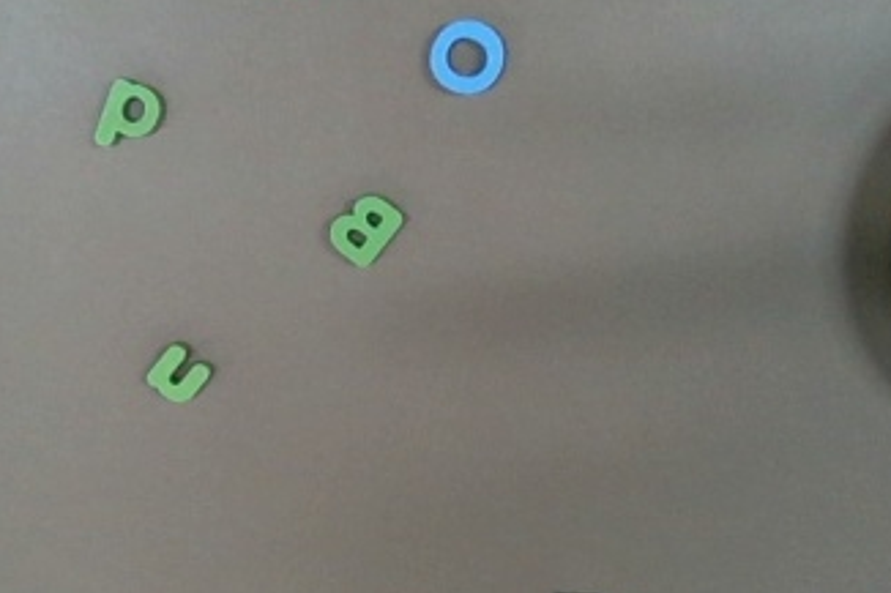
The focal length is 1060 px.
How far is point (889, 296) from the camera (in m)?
0.50
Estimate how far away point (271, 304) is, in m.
0.51
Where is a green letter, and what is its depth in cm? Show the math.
Location: (362, 233)
Edges: (341, 254), (391, 203)
Apparent size = √((391 - 341)² + (254 - 203)²) = 71 px
True size ≈ 3.3 cm
Distance from the camera = focal length × true size / apparent size = 1060 × 3.3 / 71 = 49.3 cm
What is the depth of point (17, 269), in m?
0.51
